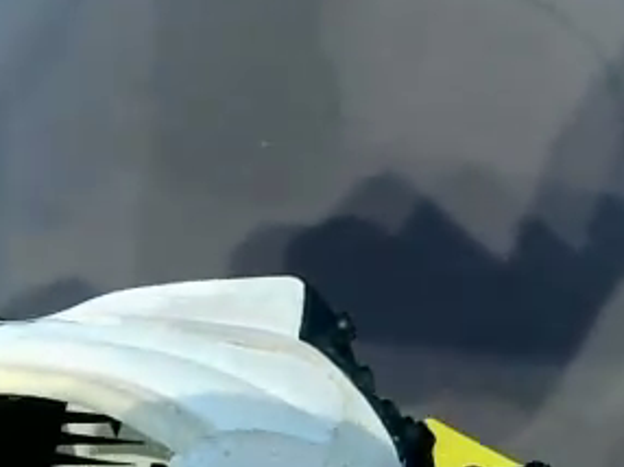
Operator: Tell me how far into the scene pixel [402, 33] sits, measured from the camera. Report lengths in cm. Leave out the unit.
Robot: 29
Operator: From the camera, how far is pixel [446, 406] (cm)? Leave out the unit.
Robot: 27
Operator: How far off is pixel [110, 25] from whoever took this picture (cm)? Leave out the unit.
Robot: 31
Operator: Depth to pixel [321, 265], please. Report lengths in cm. Leave out the unit.
Robot: 28
Operator: In the actual world, pixel [446, 212] is how far from pixel [402, 33] (cm)? Leave out the unit.
Robot: 13
Operator: How far from the camera would you say pixel [446, 212] is (cm)? Leave out the unit.
Robot: 28
